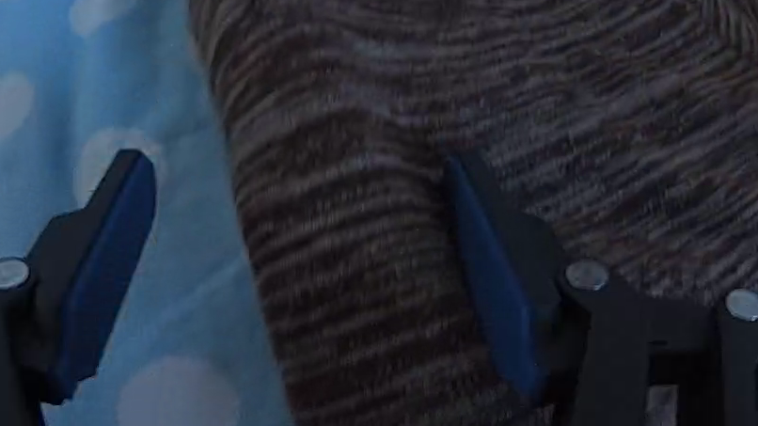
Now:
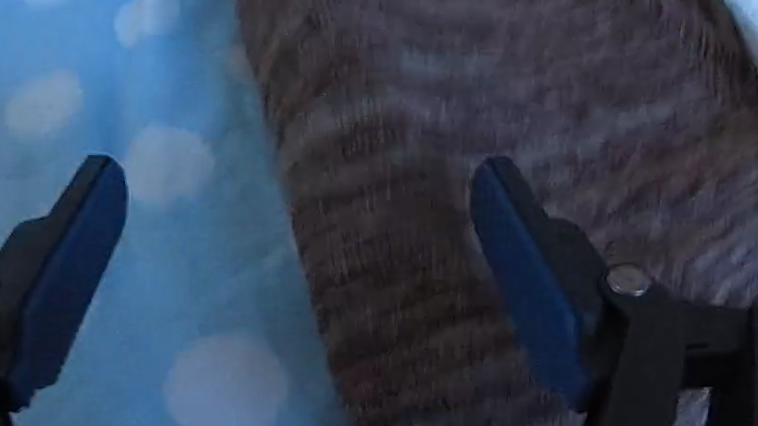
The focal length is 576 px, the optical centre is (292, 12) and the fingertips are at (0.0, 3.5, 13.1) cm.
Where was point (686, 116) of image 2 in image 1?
[694, 92]
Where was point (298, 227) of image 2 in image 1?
[249, 240]
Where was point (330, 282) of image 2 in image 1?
[284, 305]
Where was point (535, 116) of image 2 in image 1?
[513, 103]
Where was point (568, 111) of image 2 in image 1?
[553, 95]
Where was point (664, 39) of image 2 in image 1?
[666, 3]
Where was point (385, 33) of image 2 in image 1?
[338, 13]
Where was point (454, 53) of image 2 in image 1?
[421, 31]
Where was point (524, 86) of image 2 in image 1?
[503, 65]
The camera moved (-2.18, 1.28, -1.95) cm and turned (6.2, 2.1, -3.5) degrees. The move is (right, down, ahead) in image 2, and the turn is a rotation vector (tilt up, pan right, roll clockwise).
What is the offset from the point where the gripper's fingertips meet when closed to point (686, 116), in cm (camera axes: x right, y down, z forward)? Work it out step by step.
Match in image 1: (694, 92)
Lens distortion: large, but it mostly cancels out here
With the camera's turn undone = (694, 92) rotated by (-6.2, -2.1, 3.5) degrees = (665, 178)
Parallax in y = 178 − 116 = 62 px
Pixels from centre = 178 − 12 = 166 px
Depth = (focal length × move down − pixels from centre × move ahead) / parallax = (576 × 1.28 − 166 × (-1.95)) / 62 = (737.28 − (-323.7)) / 62 = 1060.98 / 62 = 17.1 cm
Right of the camera ≈ 14.3 cm
Down from the camera ≈ 3.8 cm
From the fingertips = (right, down, depth) − fingertips = (14.3, 3.8, 17.1) − (0.0, 3.5, 13.1) = (14.3, 0.3, 4.0) cm
Between the fingers? no
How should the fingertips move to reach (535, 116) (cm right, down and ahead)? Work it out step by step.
Match in image 1: (513, 103)
Lens distortion: large, but it mostly cancels out here
With the camera's turn undone = (513, 103) rotated by (-6.2, -2.1, 3.5) degrees = (486, 180)
Parallax in y = 180 − 116 = 64 px
Pixels from centre = 180 − 12 = 168 px
Depth = (focal length × move down − pixels from centre × move ahead) / parallax = (576 × 1.28 − 168 × (-1.95)) / 64 = (737.28 − (-327.6)) / 64 = 1064.88 / 64 = 16.6 cm
Right of the camera ≈ 7.6 cm
Down from the camera ≈ 3.2 cm
From the fingertips = (right, down, depth) − fingertips = (7.6, 3.2, 16.6) − (0.0, 3.5, 13.1) = (7.6, -0.3, 3.5) cm
Between the fingers? no
